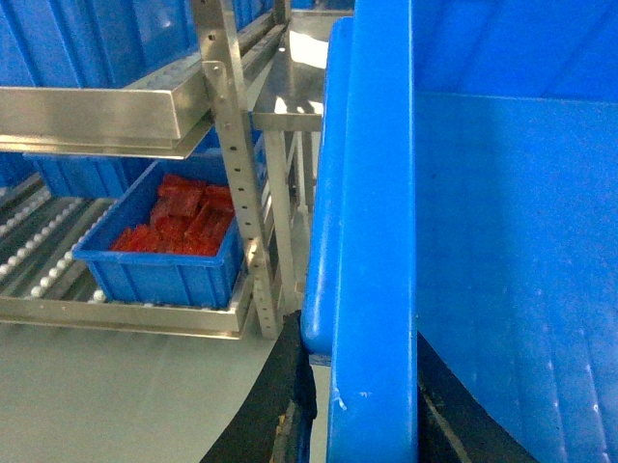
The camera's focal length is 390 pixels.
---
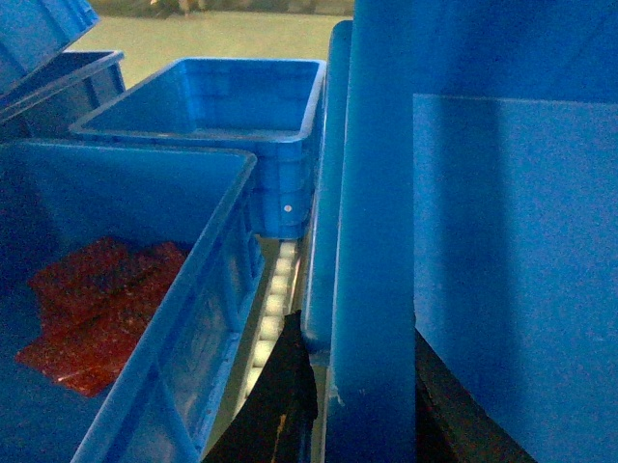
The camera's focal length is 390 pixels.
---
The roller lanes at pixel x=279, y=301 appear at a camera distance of 0.51 meters.
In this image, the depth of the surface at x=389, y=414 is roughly 0.06 meters.
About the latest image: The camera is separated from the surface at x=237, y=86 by 0.84 meters.
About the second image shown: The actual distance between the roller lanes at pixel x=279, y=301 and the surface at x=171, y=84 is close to 0.52 meters.
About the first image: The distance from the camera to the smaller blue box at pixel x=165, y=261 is 0.86 meters.
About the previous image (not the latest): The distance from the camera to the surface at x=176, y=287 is 0.91 meters.
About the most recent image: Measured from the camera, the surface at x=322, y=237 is 0.10 meters away.
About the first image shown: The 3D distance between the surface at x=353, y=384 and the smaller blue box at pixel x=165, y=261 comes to 0.86 meters.
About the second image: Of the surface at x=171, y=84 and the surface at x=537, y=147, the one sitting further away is the surface at x=171, y=84.
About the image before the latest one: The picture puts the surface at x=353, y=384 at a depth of 0.07 meters.
